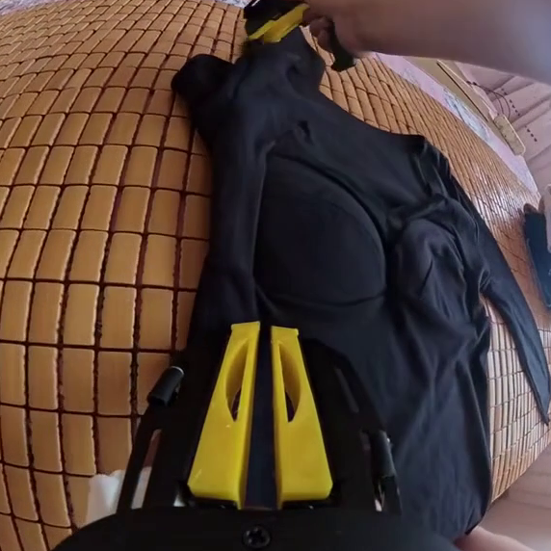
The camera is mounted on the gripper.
Roughly how much farther back than the spot at pixel <26, 397> is the spot at pixel <169, 226>? Report lengths in centimetres.
8.0 cm

From where this photo was taken, how far away is the spot at pixel <500, 403>? Report lengths in centimetres.
31.3 cm

Need depth of the spot at pixel <311, 475> from the camera. Report lengths in centimetres.
5.6 cm

Determine whether the spot at pixel <81, 483> is located at a distance greater than 8.5 cm from the camera. Reply YES or NO.
YES

Report the depth value at the spot at pixel <116, 298>. Report lengths in centimetres.
16.6 cm

Does the spot at pixel <176, 169> sit beyond the 40 cm mark from the camera? Reply YES or NO.
NO

What's the 3D distance the spot at pixel <116, 298> to the spot at pixel <169, 226>? Report lengths in centimetres.
6.7 cm

Find the distance between the spot at pixel <81, 483> and the spot at pixel <500, 403>. Report lengths in centimetres.
53.7 cm

